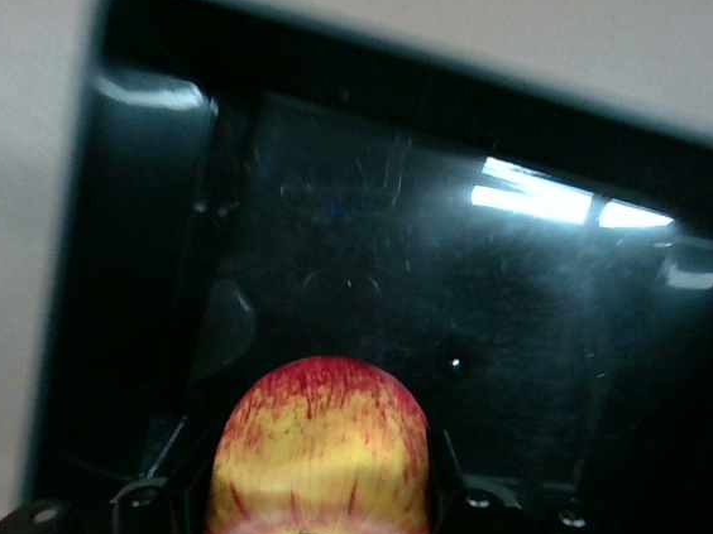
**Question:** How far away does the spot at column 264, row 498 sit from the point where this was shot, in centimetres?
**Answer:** It's roughly 11.5cm from the lens.

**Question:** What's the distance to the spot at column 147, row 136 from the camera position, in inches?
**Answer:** Close to 7.1in.

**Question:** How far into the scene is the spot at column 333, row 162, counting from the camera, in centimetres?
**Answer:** I'd estimate 24.2cm.

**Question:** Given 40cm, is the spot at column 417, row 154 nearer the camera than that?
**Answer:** Yes

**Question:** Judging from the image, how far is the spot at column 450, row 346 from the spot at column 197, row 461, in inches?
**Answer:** I get 6.1in.

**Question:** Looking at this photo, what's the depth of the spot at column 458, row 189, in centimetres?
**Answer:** Its depth is about 24.5cm.

